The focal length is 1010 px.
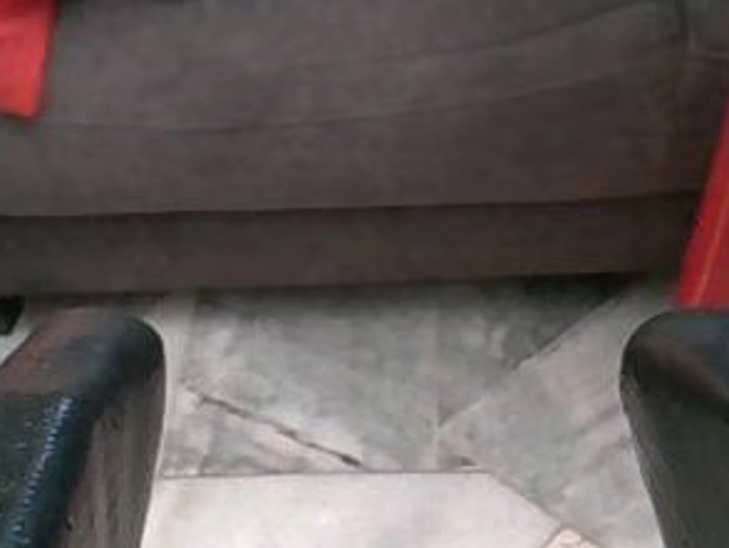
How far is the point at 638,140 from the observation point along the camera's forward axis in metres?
0.774

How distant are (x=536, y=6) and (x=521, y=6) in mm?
11

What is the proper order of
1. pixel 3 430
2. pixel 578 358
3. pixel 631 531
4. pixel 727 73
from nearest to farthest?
pixel 3 430 → pixel 727 73 → pixel 631 531 → pixel 578 358

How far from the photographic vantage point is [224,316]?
1.073 m

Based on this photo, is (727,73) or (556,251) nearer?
(727,73)

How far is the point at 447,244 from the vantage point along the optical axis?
89.8 cm

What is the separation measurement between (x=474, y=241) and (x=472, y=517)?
23.8 cm

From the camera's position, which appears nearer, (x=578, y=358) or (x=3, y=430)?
(x=3, y=430)

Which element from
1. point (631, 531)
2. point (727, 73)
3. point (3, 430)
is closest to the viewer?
point (3, 430)

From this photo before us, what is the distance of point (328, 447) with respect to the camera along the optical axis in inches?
36.92

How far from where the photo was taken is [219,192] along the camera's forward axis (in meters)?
0.853

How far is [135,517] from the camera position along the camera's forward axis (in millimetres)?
93

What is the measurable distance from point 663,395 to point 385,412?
34.12 inches

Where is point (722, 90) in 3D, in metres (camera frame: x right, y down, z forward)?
(0.258, -0.132, 0.738)

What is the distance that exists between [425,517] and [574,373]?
200 mm

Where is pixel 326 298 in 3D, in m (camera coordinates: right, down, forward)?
(-0.040, 0.026, 1.066)

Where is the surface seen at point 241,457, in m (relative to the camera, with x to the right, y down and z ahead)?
(-0.115, 0.172, 0.945)

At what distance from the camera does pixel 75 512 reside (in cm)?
6.6

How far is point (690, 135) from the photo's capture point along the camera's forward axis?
767 millimetres

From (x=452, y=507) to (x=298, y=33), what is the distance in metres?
0.419

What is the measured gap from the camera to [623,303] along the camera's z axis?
3.265ft

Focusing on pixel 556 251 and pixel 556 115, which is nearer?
pixel 556 115

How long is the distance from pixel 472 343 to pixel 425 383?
64 millimetres
